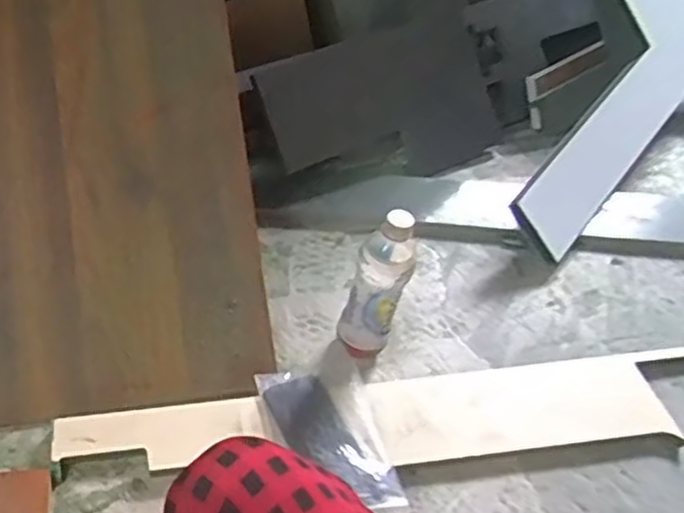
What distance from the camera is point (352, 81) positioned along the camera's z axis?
1142 mm

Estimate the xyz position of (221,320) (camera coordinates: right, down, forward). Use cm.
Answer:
(-15.0, 7.9, 86.7)

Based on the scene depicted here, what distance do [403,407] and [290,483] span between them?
455 mm

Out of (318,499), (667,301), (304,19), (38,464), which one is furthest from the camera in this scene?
(304,19)

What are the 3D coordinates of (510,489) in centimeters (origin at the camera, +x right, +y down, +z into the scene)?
(17.6, 25.8, 86.4)

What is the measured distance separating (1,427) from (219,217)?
0.363 meters

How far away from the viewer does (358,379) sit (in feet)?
2.932

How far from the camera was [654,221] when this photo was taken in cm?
123.2

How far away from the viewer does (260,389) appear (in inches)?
34.26

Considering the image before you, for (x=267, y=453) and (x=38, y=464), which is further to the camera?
(x=38, y=464)

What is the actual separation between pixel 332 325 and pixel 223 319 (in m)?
0.167

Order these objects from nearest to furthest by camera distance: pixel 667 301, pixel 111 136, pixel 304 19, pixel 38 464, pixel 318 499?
1. pixel 318 499
2. pixel 38 464
3. pixel 111 136
4. pixel 667 301
5. pixel 304 19

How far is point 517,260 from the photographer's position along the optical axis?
1.108m

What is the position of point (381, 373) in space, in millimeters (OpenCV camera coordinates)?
(42, 149, 947)

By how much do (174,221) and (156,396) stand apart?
0.703ft

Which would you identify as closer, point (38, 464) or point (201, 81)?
point (38, 464)

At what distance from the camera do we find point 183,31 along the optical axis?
35.44 inches

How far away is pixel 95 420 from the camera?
2.607ft

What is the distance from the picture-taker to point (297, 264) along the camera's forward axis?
1.037m

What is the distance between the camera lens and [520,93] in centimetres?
132.8

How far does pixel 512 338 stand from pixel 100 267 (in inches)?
21.54

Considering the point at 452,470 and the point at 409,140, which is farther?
the point at 409,140

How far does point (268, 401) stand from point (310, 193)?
0.389 meters
